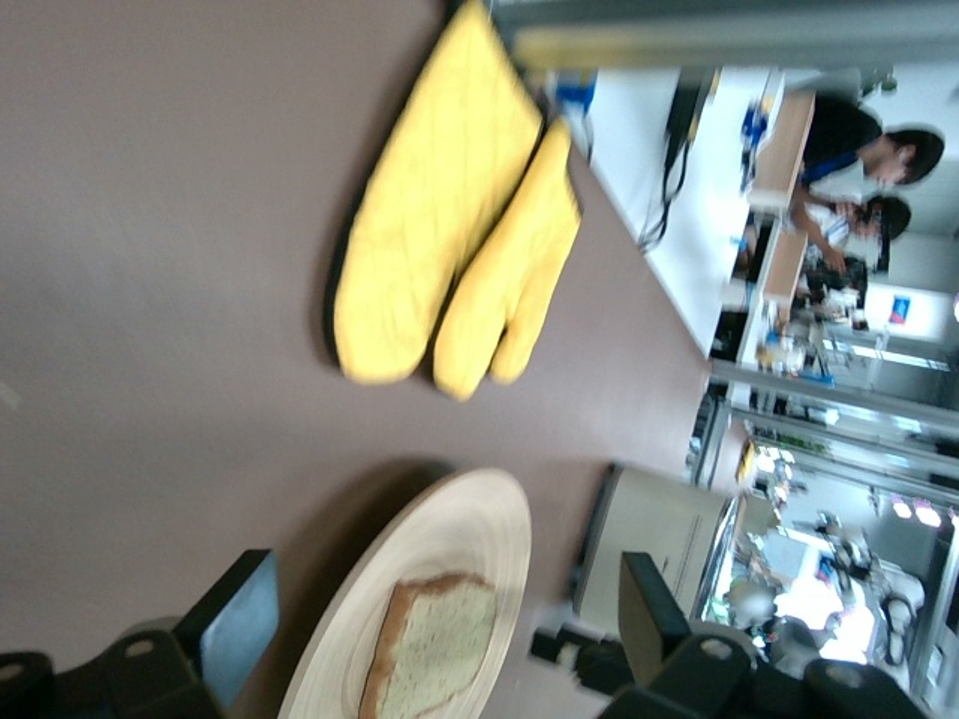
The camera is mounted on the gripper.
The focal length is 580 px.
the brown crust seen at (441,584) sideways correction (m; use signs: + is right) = -0.025
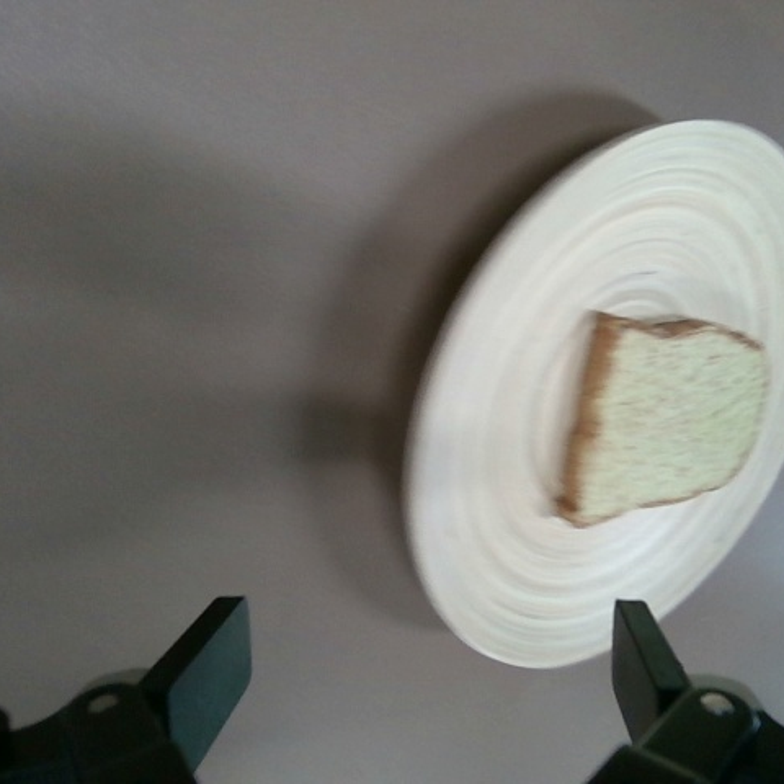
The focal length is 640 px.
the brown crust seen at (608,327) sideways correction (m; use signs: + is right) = 0.080
